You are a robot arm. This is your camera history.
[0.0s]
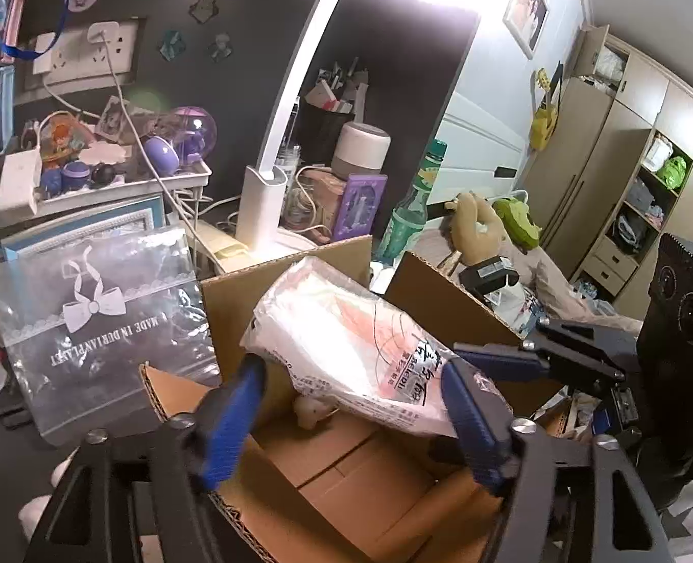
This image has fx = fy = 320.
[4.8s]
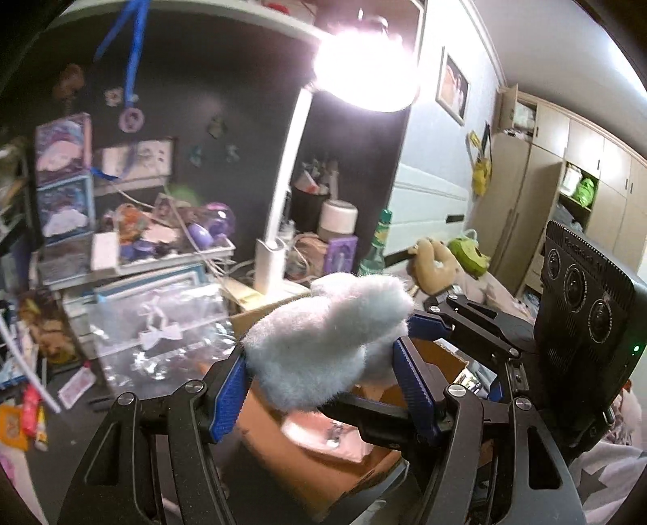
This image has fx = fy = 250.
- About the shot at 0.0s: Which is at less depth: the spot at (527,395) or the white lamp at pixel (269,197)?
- the spot at (527,395)
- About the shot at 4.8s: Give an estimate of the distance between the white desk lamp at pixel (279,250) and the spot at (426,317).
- 38.0 cm
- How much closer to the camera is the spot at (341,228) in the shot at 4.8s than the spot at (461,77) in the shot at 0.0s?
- 25.9 cm
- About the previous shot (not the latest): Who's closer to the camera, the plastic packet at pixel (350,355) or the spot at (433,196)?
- the plastic packet at pixel (350,355)
